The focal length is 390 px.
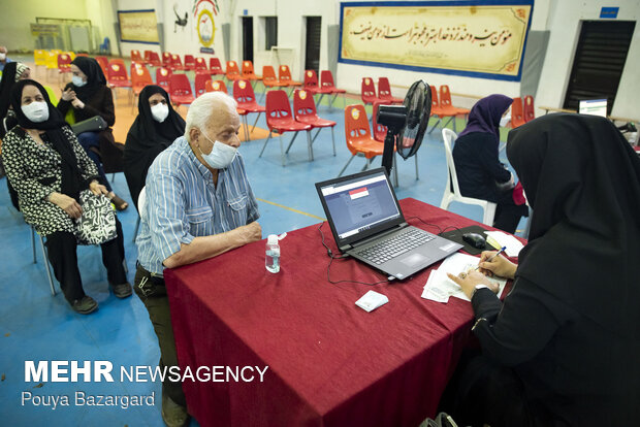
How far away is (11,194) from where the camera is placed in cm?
256

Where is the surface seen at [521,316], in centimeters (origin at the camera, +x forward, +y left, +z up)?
(103, -54, -27)

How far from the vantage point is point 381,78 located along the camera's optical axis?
26.3 feet

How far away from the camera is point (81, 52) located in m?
20.4

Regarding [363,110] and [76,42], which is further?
[76,42]

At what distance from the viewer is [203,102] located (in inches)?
60.0

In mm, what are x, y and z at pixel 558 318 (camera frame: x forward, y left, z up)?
(993, -616, -270)

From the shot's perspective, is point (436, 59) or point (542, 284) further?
point (436, 59)

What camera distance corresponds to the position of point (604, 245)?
96 cm

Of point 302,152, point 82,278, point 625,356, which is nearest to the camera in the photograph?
point 625,356

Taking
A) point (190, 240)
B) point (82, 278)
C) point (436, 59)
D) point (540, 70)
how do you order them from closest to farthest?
point (190, 240), point (82, 278), point (540, 70), point (436, 59)

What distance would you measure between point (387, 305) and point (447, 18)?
8.76 metres

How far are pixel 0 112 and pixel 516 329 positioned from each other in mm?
3294

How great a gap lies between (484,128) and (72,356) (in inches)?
116

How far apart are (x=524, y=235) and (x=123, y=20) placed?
2196cm

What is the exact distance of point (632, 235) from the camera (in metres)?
0.96

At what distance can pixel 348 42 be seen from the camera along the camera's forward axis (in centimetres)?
1037

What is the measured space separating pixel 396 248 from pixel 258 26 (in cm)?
1277

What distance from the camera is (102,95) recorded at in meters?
3.86

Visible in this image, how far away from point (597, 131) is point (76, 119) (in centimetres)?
404

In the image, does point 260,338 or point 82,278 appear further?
point 82,278

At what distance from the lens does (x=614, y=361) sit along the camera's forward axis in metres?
1.01

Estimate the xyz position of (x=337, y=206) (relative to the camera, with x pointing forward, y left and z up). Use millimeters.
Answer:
(1575, -70, 27)
